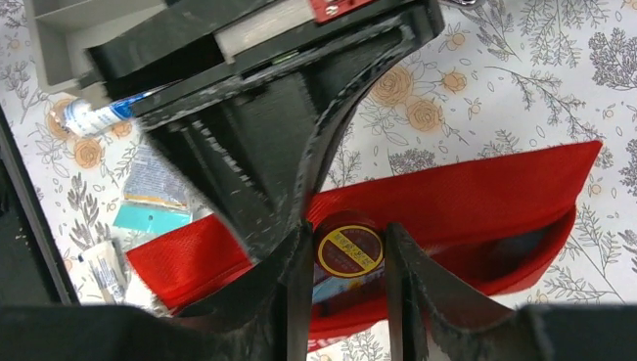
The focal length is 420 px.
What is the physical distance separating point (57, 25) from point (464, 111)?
378 millimetres

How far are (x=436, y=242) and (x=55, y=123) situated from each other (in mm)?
400

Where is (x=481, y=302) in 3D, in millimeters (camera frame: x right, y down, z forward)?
(31, 23, 77)

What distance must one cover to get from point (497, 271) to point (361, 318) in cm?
5.7

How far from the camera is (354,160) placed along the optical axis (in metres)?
0.364

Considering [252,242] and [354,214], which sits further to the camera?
[252,242]

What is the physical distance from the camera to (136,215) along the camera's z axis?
0.382m

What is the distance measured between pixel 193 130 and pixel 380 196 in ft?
0.234

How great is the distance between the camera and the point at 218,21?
108mm

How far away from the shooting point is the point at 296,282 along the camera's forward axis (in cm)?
10.0

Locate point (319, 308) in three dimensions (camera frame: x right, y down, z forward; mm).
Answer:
(1, 50, 167)

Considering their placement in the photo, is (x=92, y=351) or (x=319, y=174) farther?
(x=319, y=174)

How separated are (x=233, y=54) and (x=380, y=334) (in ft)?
0.953

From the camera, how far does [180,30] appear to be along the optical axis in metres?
0.114

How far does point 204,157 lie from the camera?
6.20 inches

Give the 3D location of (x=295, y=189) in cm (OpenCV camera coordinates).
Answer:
(-0.7, 0.3, 14.9)

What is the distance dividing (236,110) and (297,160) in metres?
0.027

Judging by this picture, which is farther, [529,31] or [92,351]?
[529,31]

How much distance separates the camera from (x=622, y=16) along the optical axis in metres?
0.337

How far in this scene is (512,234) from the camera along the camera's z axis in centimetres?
15.5

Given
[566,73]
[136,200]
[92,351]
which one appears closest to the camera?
[92,351]

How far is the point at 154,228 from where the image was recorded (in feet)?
1.228

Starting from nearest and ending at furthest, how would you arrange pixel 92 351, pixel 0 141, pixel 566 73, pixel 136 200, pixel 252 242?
1. pixel 92 351
2. pixel 252 242
3. pixel 566 73
4. pixel 136 200
5. pixel 0 141
